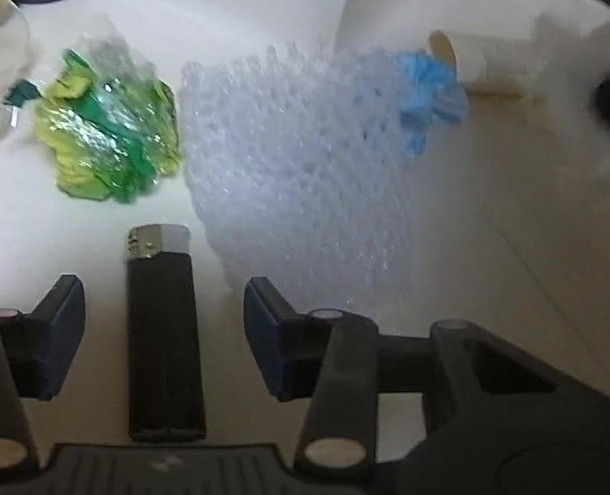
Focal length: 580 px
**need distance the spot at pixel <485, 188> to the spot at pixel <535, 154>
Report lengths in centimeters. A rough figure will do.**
6cm

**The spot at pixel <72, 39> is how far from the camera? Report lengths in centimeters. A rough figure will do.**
30cm

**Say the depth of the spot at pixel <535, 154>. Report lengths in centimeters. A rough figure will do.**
31cm

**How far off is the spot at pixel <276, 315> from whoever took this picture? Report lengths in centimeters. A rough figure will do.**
12cm

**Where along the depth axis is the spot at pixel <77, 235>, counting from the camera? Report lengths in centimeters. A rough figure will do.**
21cm

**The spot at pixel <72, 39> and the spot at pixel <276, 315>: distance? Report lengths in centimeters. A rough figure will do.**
26cm

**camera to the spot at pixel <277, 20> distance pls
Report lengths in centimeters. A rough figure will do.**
32cm

